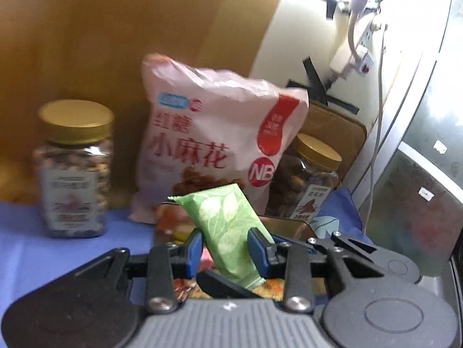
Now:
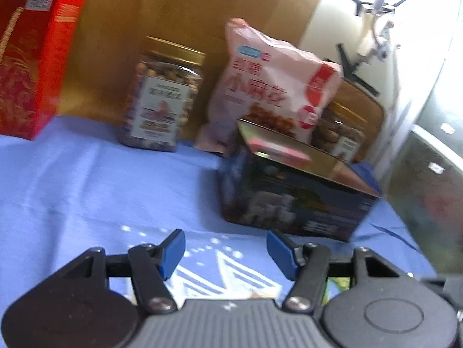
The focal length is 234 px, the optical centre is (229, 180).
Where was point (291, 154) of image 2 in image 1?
hidden
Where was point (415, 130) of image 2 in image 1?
[402, 148]
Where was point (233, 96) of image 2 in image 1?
[160, 162]
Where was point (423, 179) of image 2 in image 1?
[410, 207]
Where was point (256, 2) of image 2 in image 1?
[184, 24]
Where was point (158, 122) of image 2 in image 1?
[72, 214]
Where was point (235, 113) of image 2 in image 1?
[165, 181]
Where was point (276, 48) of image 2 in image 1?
[211, 89]
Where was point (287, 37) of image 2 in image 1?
[233, 61]
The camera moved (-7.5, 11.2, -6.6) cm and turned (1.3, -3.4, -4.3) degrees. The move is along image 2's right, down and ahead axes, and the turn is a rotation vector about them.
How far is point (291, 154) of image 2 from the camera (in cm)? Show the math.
In image 1: hidden, so can't triangulate
Estimated depth ≈ 36.2 cm
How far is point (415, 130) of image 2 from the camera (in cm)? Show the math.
In image 1: (402, 148)
Lens distortion: too large to triangulate
Estimated depth ≈ 51.0 cm
